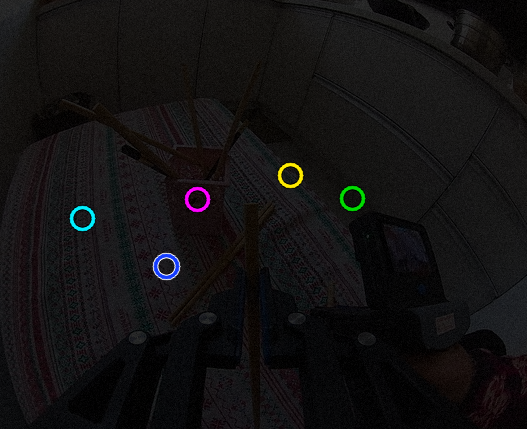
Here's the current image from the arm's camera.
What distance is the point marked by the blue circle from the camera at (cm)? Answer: 26.3 cm
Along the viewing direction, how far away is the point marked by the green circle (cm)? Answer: 94.0 cm
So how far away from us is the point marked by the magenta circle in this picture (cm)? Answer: 25.2 cm
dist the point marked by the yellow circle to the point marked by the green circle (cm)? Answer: 60.2 cm
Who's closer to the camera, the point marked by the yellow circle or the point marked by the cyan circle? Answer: the point marked by the cyan circle
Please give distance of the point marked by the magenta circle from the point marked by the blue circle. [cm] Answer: 9.7 cm
